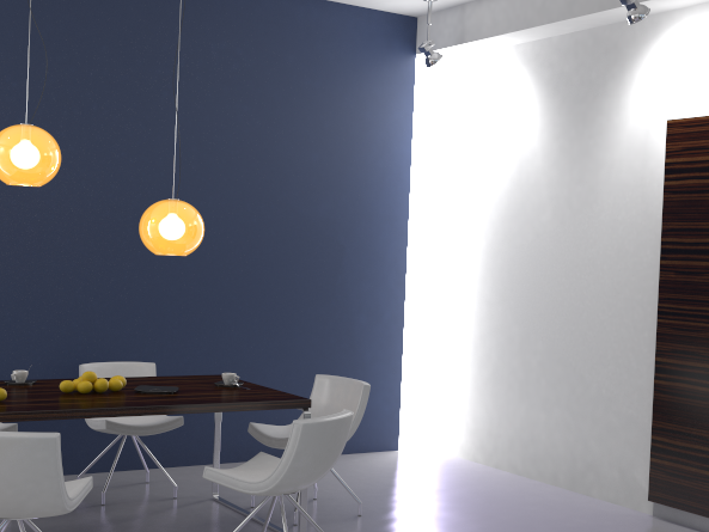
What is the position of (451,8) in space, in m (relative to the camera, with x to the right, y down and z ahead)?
(0.74, -1.98, 8.19)

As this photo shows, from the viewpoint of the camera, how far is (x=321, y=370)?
26.8 feet

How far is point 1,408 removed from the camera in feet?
16.3

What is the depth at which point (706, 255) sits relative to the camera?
6380 millimetres

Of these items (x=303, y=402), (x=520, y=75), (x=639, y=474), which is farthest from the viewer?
(x=520, y=75)

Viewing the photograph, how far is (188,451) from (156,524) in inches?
64.1

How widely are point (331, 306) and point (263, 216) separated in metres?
0.91

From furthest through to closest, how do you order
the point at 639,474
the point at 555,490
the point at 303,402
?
the point at 555,490 → the point at 639,474 → the point at 303,402

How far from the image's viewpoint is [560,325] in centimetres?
749

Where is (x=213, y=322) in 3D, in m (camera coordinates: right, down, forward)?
(-1.02, 0.41, 7.67)

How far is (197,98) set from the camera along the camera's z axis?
755 cm

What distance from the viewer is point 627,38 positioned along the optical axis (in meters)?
7.05

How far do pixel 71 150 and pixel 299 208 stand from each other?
1789 millimetres

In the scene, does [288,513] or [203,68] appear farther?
[203,68]

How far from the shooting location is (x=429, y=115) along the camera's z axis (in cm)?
888

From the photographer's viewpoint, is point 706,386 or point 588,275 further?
point 588,275

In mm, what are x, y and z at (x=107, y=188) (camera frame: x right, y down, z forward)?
(-1688, -529, 7216)

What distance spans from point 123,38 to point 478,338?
3.46m

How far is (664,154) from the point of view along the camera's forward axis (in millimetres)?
6755

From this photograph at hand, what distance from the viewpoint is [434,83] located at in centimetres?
884

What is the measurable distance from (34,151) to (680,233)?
151 inches

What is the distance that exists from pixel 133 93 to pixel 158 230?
1950 millimetres
